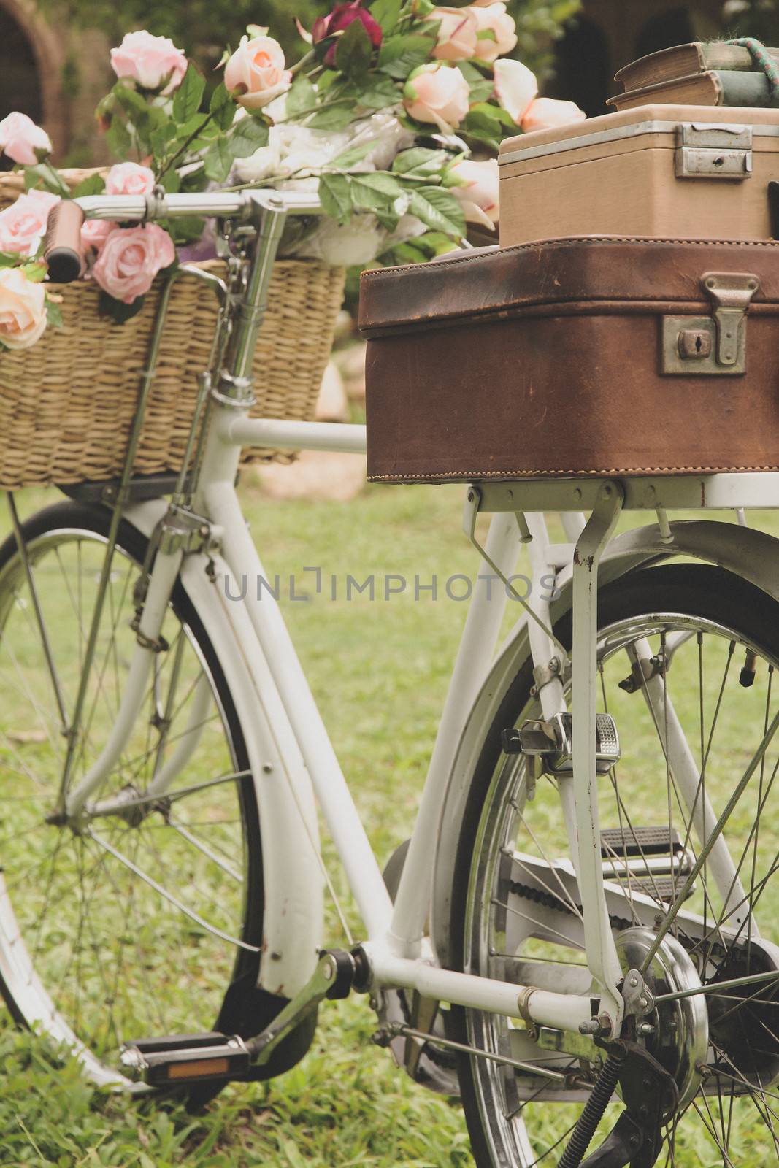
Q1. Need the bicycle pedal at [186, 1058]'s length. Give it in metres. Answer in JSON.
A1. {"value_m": 0.12}

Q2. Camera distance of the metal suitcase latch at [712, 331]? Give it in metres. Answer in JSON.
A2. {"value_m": 1.34}

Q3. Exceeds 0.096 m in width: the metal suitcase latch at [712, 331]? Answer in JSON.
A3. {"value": false}

